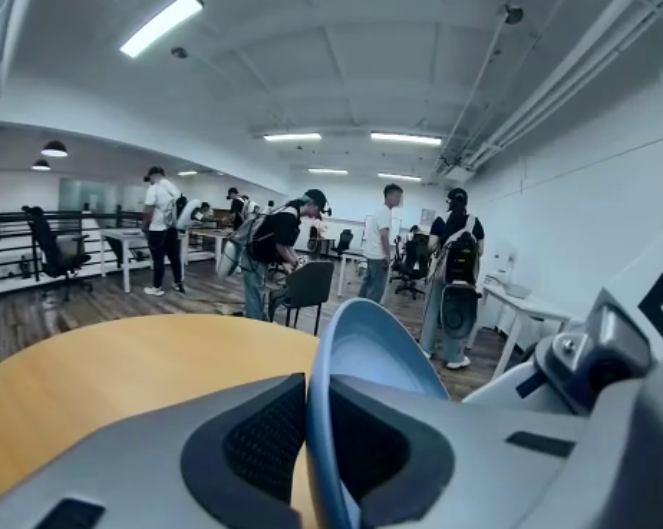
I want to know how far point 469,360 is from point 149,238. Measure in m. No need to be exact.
Around 3.88 m.
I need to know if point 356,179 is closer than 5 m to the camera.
No.
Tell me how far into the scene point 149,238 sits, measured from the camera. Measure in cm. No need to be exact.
Around 209 cm.
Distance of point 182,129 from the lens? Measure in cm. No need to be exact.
Around 321 cm.
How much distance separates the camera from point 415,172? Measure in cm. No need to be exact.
Around 592 cm.
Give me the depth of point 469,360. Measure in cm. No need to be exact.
Around 201 cm.
